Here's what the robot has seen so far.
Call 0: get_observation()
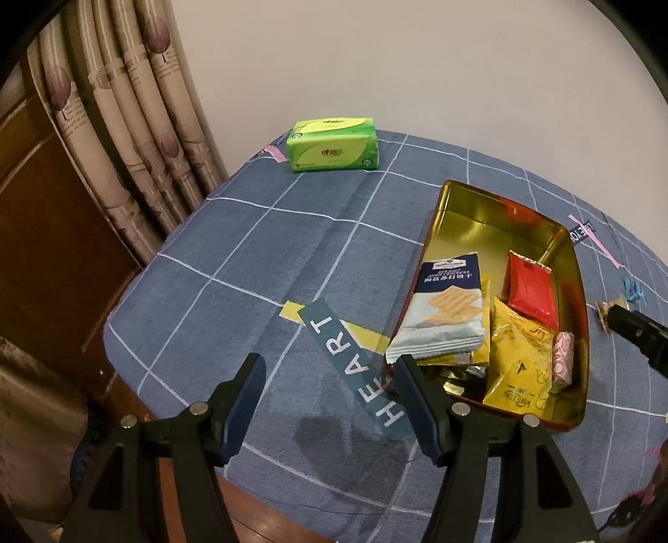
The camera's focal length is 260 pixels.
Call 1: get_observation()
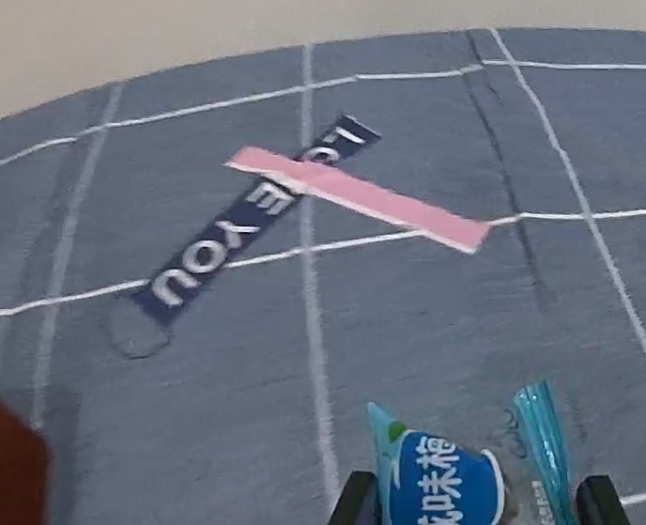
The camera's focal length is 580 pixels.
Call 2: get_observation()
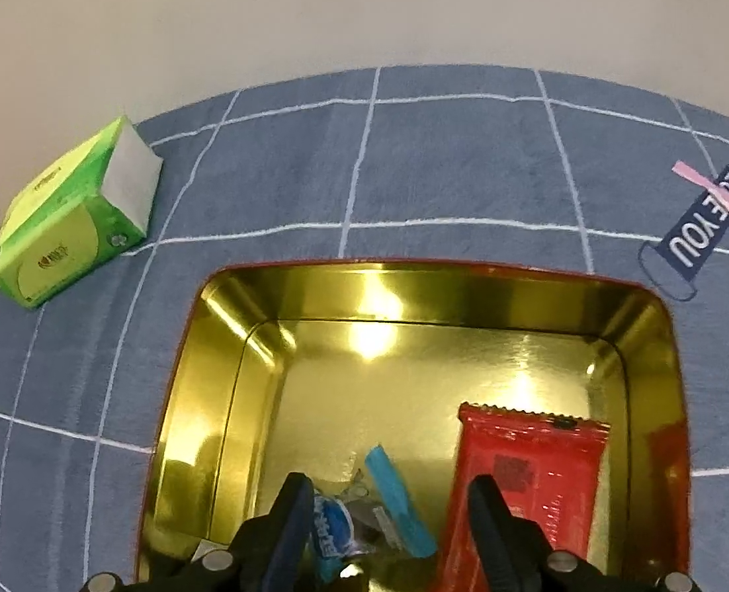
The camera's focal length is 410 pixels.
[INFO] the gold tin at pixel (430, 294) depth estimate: 15.2 centimetres
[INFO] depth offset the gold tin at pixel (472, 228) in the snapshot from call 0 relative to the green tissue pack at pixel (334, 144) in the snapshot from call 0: -5.5 centimetres
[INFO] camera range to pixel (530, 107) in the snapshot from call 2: 24.5 centimetres
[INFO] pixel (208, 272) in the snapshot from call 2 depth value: 21.6 centimetres
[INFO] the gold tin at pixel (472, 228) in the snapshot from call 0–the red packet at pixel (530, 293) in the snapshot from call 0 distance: 11.6 centimetres
